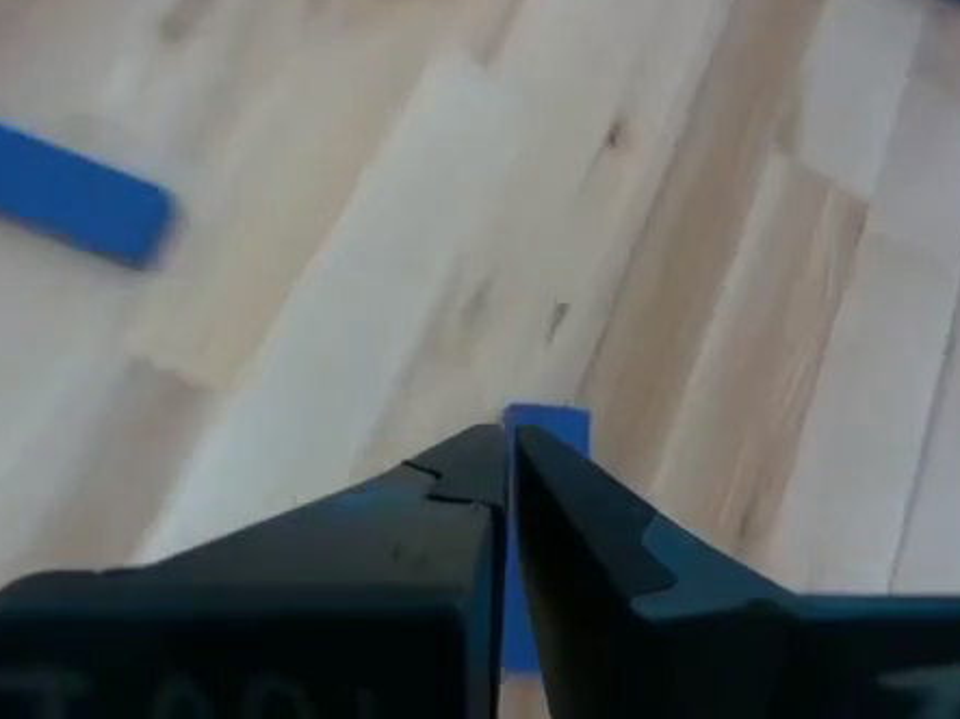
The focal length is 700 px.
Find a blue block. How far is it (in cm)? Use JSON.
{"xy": [9, 174], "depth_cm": 20.5}
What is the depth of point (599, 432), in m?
0.228
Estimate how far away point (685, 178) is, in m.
0.259
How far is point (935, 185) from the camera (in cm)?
27.8
